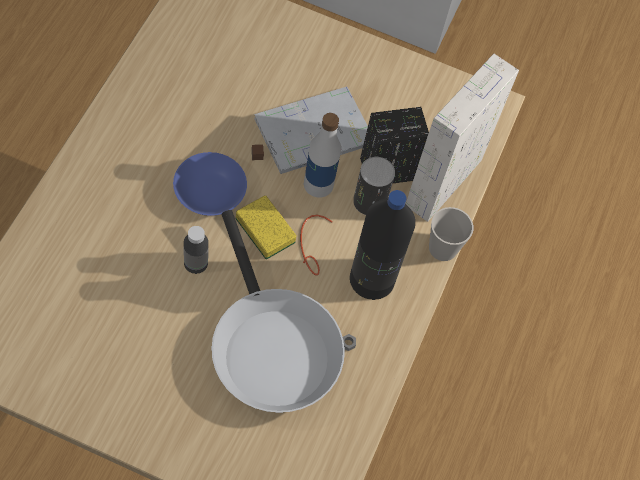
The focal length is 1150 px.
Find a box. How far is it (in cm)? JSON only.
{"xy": [397, 140], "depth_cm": 217.3}
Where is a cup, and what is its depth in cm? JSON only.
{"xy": [449, 233], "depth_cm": 226.0}
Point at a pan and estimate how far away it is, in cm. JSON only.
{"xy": [275, 343], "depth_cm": 212.8}
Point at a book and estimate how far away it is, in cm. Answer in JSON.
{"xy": [304, 122], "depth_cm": 235.2}
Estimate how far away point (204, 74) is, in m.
2.400
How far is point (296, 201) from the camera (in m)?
2.279
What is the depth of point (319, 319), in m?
2.138
